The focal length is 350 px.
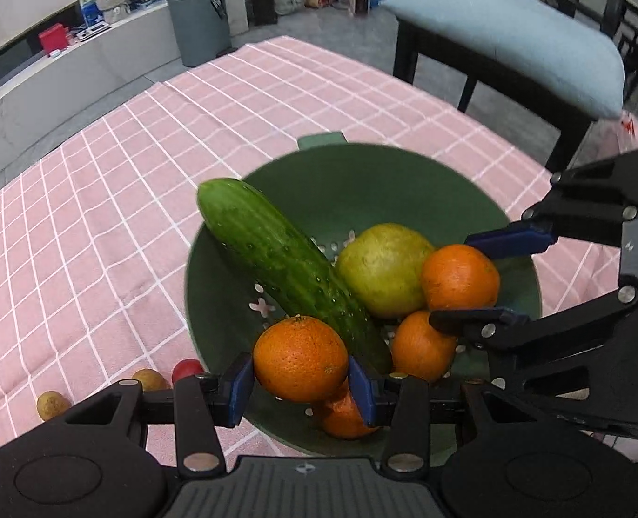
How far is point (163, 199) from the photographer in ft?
1.03

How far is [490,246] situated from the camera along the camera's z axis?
0.579ft

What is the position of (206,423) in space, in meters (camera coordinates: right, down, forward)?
(-0.027, 0.039, 0.073)

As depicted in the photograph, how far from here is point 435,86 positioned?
125.4 cm

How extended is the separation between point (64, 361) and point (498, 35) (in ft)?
2.20

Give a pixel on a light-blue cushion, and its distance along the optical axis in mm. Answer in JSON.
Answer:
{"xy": [503, 38], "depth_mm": 393}

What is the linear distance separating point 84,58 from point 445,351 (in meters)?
1.66

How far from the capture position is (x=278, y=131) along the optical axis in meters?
0.37

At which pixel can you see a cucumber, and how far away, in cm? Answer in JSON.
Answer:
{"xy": [285, 266], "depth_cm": 18.0}

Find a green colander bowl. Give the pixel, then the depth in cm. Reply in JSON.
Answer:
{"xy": [396, 173], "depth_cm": 23.6}

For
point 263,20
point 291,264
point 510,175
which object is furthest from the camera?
point 263,20

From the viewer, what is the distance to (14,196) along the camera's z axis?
33.7 cm

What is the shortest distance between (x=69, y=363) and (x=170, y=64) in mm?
1636

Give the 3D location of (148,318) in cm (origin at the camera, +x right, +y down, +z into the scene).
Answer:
(-13.2, 4.5, 24.4)

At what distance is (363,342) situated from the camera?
19.6 cm

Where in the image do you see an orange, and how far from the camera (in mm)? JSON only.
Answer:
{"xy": [301, 359], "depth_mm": 138}

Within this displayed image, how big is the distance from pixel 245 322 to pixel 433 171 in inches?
6.43

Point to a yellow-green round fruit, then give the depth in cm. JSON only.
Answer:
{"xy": [382, 271], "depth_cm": 20.0}

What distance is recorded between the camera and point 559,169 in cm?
50.1

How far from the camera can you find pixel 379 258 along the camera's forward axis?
203 mm

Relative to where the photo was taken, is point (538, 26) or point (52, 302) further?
point (538, 26)

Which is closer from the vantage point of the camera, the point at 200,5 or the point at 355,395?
the point at 355,395
